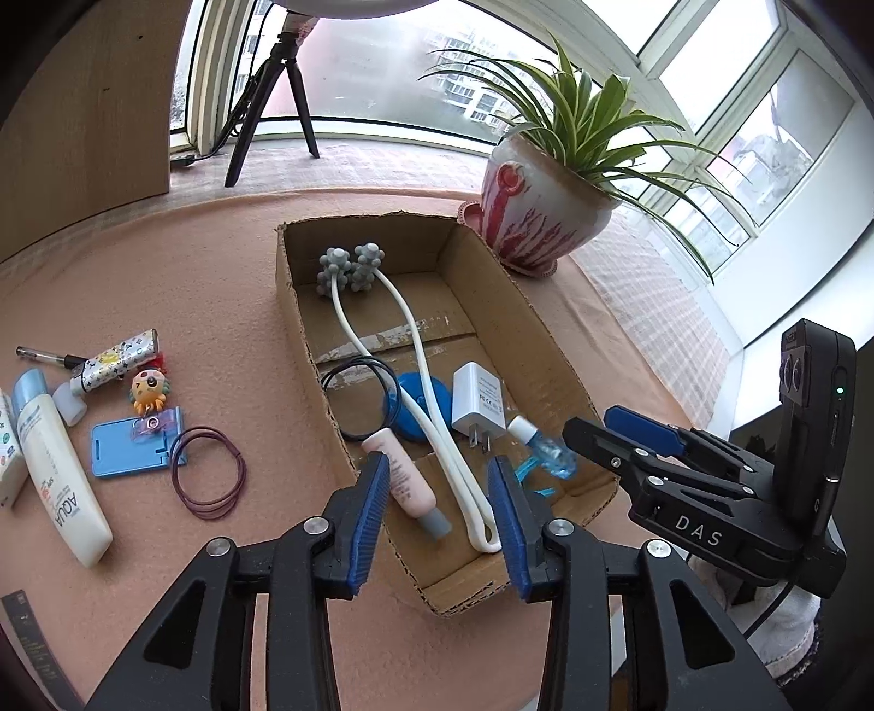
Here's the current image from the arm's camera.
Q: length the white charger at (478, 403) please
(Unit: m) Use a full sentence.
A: End to end, the white charger at (478, 403) spans about 0.06 m.
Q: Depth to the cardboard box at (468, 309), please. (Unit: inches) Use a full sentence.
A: The distance between the lens and the cardboard box at (468, 309) is 12 in.
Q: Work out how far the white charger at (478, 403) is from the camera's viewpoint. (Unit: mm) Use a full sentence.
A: Seen from the camera, the white charger at (478, 403) lies at a depth of 216 mm.
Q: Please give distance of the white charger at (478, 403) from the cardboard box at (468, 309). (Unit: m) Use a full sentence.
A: The cardboard box at (468, 309) lies at a distance from the white charger at (478, 403) of about 0.12 m.
